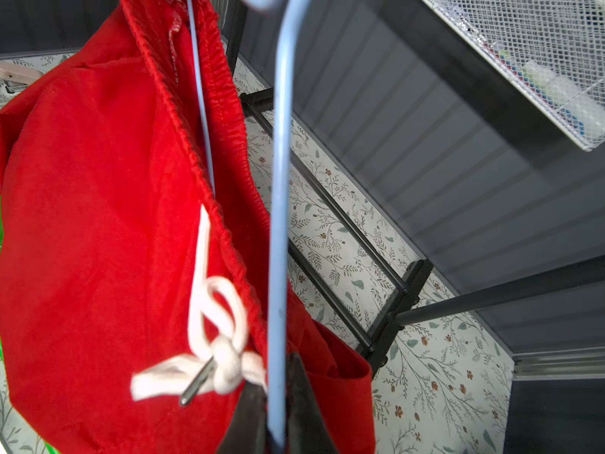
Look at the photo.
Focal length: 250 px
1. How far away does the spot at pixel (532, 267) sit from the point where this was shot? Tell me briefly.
Close to 23 inches.
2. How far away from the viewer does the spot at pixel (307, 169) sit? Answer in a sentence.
I'd say 23 inches.
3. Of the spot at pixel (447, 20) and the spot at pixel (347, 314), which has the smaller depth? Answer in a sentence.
The closer one is the spot at pixel (447, 20).
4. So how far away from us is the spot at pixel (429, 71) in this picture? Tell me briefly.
20 inches.
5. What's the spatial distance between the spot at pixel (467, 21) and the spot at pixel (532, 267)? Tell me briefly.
Estimated: 18 inches.
